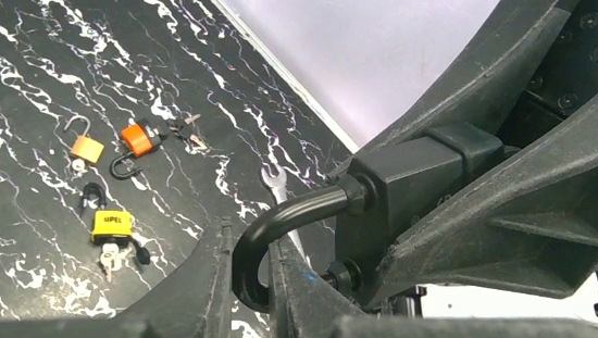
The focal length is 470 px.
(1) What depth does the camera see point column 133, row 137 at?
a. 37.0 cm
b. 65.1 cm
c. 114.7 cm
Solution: b
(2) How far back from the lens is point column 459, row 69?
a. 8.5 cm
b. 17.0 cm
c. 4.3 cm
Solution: b
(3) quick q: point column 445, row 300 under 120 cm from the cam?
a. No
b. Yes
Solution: b
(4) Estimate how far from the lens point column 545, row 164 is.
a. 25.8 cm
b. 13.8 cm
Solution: b
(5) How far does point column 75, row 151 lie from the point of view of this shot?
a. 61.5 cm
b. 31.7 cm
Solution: a
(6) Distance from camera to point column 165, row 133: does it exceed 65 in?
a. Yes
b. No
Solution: b
